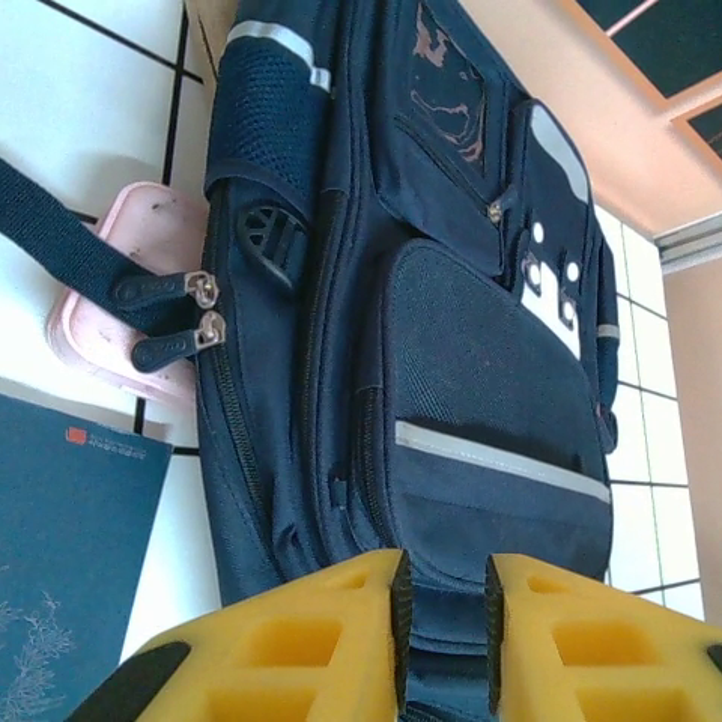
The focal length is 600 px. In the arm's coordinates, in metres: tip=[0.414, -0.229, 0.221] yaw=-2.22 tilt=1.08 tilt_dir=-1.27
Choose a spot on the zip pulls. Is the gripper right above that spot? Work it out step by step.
Zip pulls: pixel (199, 286)
Going straight down, the gripper lands at: (66, 575)
Offset right in the picture ≈ 0.011 m
Offset up in the picture ≈ 0.103 m
Picture right, in the arm's axes = (cos(yaw), sin(yaw)) = (cos(-2.22), sin(-2.22)) = (-0.605, -0.797)
Picture up, in the arm's axes = (-sin(yaw), cos(yaw)) = (0.797, -0.605)
Move = offset right · picture right + offset up · picture up = 0.011 · (-0.605, -0.797) + 0.103 · (0.797, -0.605) = (0.075, -0.071) m
Target = tip + move = (0.414, -0.229) + (0.075, -0.071) = (0.489, -0.300) m
Length of the move = √(0.075² + (-0.071)²) = 0.103 m
Lined up (within 0.02 m)? 0.103 ≥ 0.02, so no
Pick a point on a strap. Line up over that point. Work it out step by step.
Strap: pixel (36, 211)
Going straight down, the gripper lands at: (66, 575)
Offset right in the picture ≈ -0.040 m
Offset up in the picture ≈ 0.127 m
Picture right, in the arm's axes = (cos(yaw), sin(yaw)) = (cos(-2.22), sin(-2.22)) = (-0.605, -0.797)
Picture up, in the arm's axes = (-sin(yaw), cos(yaw)) = (0.797, -0.605)
Move = offset right · picture right + offset up · picture up = -0.040 · (-0.605, -0.797) + 0.127 · (0.797, -0.605) = (0.125, -0.045) m
Target = tip + move = (0.414, -0.229) + (0.125, -0.045) = (0.539, -0.274) m
Length of the move = √(0.125² + (-0.045)²) = 0.133 m
Already lined up (within 0.02 m)? 0.133 ≥ 0.02, so no
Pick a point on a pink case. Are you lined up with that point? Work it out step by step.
Pink case: pixel (92, 312)
Going straight down, the gripper lands at: (66, 575)
Offset right in the picture ≈ -0.012 m, ignoring height (the point only appears right of the landing spot because of the viewpoint)
Offset up in the picture ≈ 0.099 m
Picture right, in the arm's axes = (cos(yaw), sin(yaw)) = (cos(-2.22), sin(-2.22)) = (-0.605, -0.797)
Picture up, in the arm's axes = (-sin(yaw), cos(yaw)) = (0.797, -0.605)
Move = offset right · picture right + offset up · picture up = -0.012 · (-0.605, -0.797) + 0.099 · (0.797, -0.605) = (0.086, -0.050) m
Target = tip + move = (0.414, -0.229) + (0.086, -0.050) = (0.500, -0.279) m
Length of the move = √(0.086² + (-0.050)²) = 0.099 m
Lined up (within 0.02 m)? 0.099 ≥ 0.02, so no
